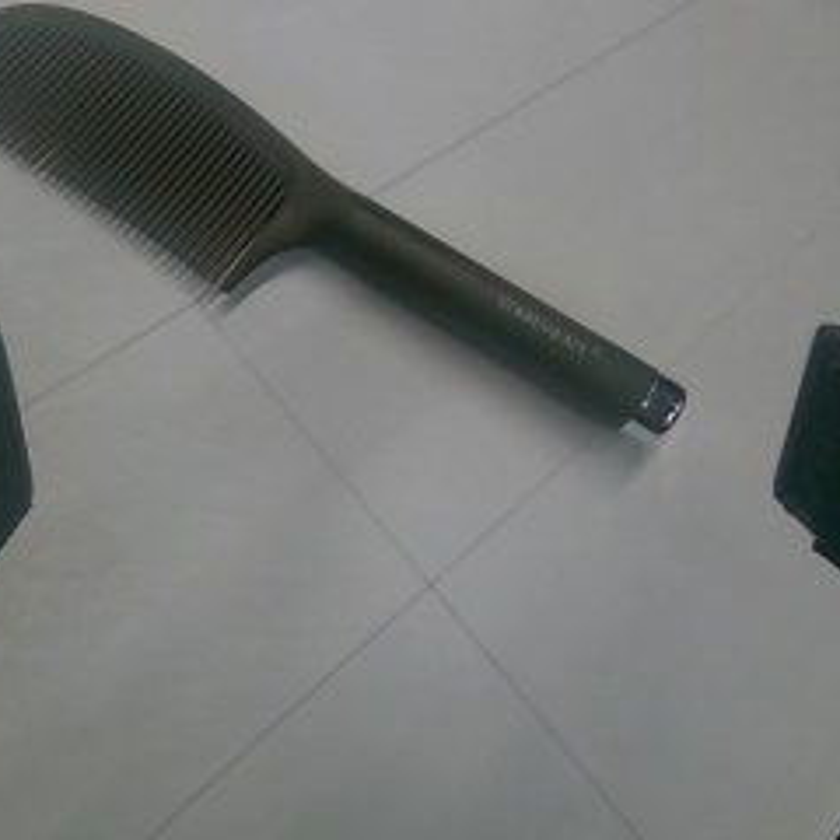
the handle at [582, 369] width estimate:
17 mm.
est. length of the handle at [582, 369]:
98 mm.
the handle at [582, 369] distance from the comb at [50, 82]:
161 mm.
measured depth of the handle at [582, 369]:
188 mm.
